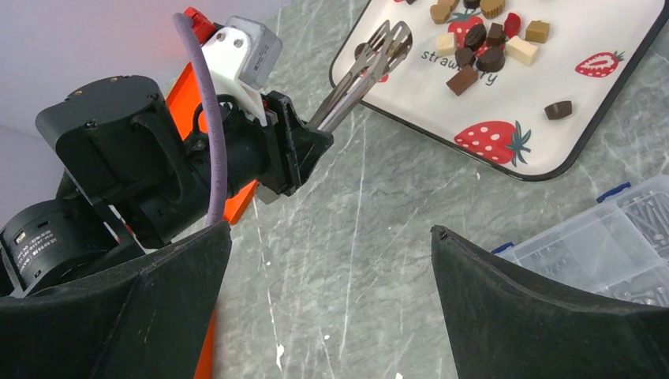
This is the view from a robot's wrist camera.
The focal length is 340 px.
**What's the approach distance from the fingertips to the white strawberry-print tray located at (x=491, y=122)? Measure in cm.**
25.4 cm

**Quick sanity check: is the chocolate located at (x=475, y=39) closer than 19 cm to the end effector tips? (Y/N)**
N

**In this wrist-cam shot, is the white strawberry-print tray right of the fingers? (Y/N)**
Y

